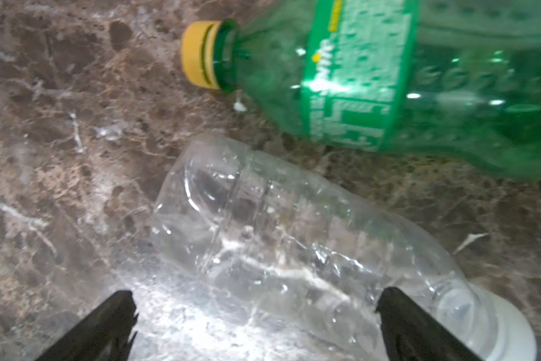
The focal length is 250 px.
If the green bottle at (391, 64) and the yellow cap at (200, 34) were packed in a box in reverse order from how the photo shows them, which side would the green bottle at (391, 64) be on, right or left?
Left.
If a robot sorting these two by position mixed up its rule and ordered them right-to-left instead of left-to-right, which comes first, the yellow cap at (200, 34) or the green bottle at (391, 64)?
The green bottle.
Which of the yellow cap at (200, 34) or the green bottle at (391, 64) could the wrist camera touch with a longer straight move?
The yellow cap.
